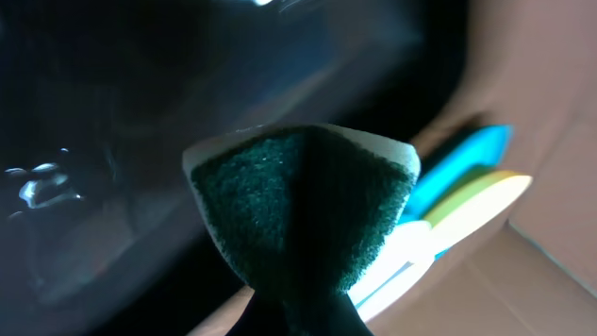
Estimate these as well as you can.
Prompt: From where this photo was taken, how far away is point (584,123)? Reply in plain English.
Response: The camera is 483 millimeters from point (584,123).

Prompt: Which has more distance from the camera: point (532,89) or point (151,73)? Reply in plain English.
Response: Point (532,89) is farther.

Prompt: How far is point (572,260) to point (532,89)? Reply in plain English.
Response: Around 742 millimeters.

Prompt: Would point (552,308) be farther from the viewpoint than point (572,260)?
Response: Yes.

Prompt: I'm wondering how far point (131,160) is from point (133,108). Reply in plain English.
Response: It's about 23 millimeters.

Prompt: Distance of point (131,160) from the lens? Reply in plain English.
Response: I'd say 117 millimeters.

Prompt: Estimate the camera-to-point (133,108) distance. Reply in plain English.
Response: I'd estimate 105 millimeters.

